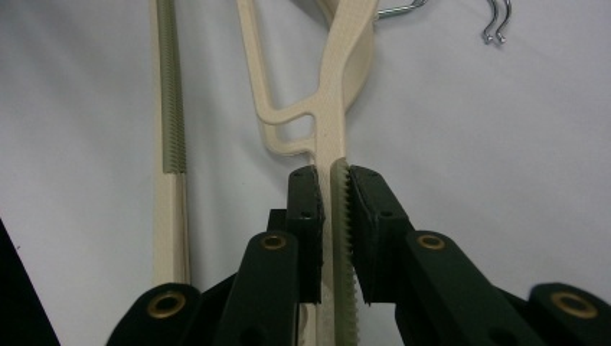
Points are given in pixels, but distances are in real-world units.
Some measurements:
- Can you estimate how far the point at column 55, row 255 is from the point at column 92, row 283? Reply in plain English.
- Around 3 centimetres, point to point.
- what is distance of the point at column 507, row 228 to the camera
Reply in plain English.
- Around 15 centimetres.
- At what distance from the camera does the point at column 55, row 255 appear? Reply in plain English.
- Its depth is about 16 centimetres.
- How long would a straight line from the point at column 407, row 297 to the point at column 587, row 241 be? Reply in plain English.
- My estimate is 13 centimetres.
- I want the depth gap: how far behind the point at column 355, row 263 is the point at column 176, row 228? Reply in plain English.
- Something like 6 centimetres.
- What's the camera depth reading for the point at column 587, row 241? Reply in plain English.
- Roughly 14 centimetres.
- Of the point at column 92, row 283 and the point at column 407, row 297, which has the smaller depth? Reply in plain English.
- Pretty sure it's the point at column 407, row 297.
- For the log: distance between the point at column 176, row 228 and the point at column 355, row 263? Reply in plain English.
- I'd say 10 centimetres.
